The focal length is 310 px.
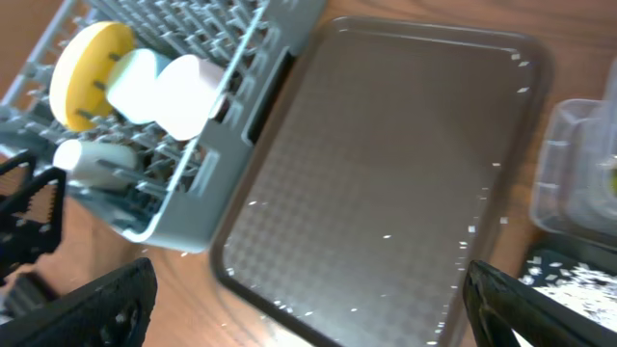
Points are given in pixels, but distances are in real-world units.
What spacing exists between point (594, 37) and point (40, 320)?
0.484 metres

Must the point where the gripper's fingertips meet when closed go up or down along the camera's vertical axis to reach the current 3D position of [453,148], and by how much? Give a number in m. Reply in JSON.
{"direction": "up", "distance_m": 0.061}

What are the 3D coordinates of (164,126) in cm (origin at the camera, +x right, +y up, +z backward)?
(-18.6, 6.0, -41.1)

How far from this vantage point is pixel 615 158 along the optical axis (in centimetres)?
24.9

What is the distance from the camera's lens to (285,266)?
37.9 centimetres

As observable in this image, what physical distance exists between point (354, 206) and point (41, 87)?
65.8cm

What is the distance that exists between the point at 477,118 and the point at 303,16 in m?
0.279

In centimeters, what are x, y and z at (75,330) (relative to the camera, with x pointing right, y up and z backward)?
(-4.7, -3.3, -6.4)

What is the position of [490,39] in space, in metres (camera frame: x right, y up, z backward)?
(0.221, 0.159, -0.371)

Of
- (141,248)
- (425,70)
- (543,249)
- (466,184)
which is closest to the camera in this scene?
(543,249)

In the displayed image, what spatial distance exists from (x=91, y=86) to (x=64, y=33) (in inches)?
10.38

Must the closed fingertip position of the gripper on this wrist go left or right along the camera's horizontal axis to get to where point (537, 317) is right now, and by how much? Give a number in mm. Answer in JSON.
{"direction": "right", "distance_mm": 50}

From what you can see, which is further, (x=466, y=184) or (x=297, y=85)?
(x=297, y=85)

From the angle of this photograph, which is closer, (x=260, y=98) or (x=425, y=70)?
(x=425, y=70)

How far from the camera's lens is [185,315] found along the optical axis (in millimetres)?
412

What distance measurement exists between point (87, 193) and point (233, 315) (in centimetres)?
27.9

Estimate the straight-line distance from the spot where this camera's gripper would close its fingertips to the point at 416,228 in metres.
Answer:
0.272

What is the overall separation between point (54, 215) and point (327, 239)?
0.294 metres

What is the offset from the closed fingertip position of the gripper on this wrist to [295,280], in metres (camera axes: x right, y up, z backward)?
(-0.012, -0.094, -0.275)

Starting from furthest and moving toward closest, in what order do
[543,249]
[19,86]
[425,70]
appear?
[19,86], [425,70], [543,249]

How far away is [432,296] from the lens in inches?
12.31

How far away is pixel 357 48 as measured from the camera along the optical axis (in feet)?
1.435

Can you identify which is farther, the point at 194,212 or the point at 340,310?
the point at 194,212

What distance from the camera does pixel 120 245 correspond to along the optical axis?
49.5 cm

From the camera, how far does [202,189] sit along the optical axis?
39.4 centimetres

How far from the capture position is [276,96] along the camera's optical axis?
45.6 cm

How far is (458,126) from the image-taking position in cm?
35.4
